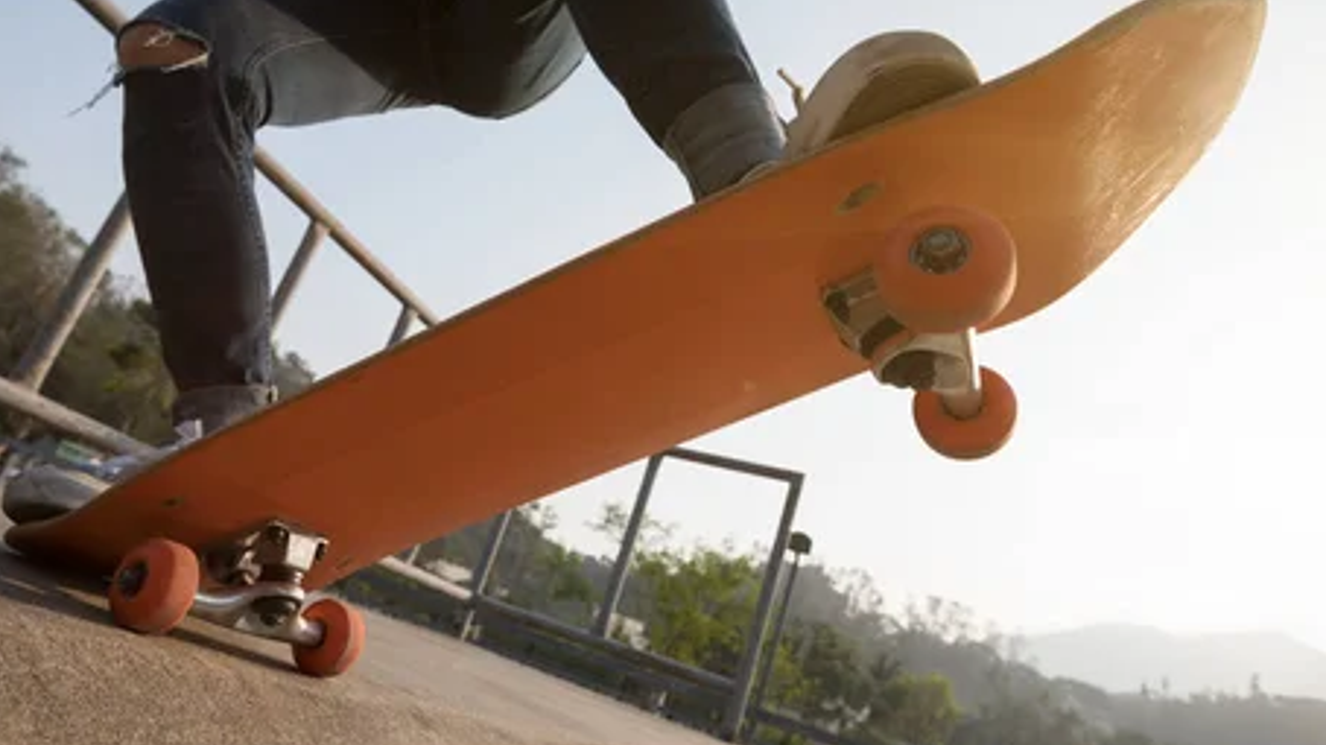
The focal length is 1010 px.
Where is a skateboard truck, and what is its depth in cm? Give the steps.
Position in the image: (243, 594)
Edges: (118, 568), (363, 620)
Span in the image = √((363 − 118)² + (620 − 568)²) = 250 px
Physical span ≈ 17.5 cm
Distance = focal length × physical span / span in the image = 1010 × 17.5 / 250 = 70.7 cm
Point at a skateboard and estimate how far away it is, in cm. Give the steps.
Position in the image: (690, 328)
Edges: (112, 591), (1251, 65)
Span in the image = √((1251 − 112)² + (591 − 65)²) = 1255 px
Physical span ≈ 77.9 cm
Distance = focal length × physical span / span in the image = 1010 × 77.9 / 1255 = 62.7 cm
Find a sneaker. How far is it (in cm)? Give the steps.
Position in the image: (92, 483)
Edges: (4, 512), (276, 392)
Span in the image = √((276 − 4)² + (512 − 392)²) = 297 px
Physical span ≈ 22.1 cm
Distance = focal length × physical span / span in the image = 1010 × 22.1 / 297 = 75.2 cm
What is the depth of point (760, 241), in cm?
59.7
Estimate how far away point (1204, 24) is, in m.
0.53
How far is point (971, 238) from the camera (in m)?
0.52
